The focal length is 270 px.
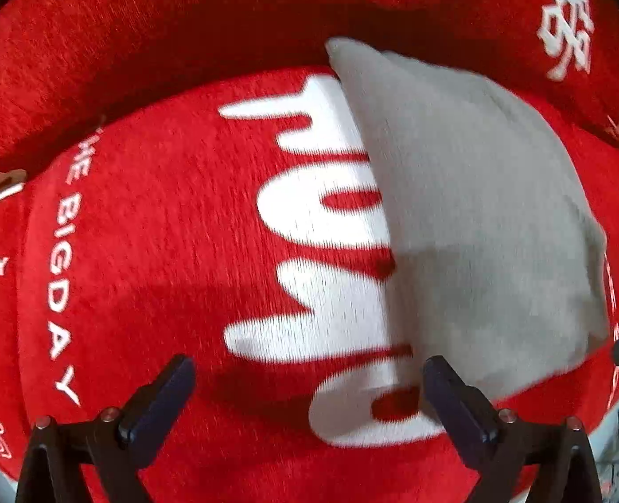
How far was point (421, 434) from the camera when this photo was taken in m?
0.151

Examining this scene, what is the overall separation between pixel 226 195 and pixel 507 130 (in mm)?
240

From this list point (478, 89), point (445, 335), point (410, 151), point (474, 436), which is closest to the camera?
point (474, 436)

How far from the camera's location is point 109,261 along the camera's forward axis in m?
0.178

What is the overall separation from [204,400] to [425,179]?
0.667 feet

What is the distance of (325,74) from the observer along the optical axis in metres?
0.233

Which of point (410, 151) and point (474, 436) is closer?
point (474, 436)

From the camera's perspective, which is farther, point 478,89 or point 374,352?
point 478,89

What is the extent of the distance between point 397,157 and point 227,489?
0.878ft

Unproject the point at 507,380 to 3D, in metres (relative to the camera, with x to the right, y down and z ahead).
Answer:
(0.119, 0.073, 0.117)

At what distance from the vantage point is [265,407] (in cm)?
15.4

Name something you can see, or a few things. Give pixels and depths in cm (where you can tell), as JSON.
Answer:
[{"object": "small grey garment", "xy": [477, 214], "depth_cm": 14.3}, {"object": "red back cushion", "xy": [172, 46]}, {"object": "red seat cushion", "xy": [163, 250], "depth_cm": 18.1}]

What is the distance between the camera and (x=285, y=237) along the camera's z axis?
0.602ft

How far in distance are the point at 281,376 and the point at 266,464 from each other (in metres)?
0.070

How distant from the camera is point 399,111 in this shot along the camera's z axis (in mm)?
166

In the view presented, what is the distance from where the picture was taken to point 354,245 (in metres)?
0.182

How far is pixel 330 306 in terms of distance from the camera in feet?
0.554

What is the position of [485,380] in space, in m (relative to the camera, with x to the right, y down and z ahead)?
(0.102, 0.071, 0.119)
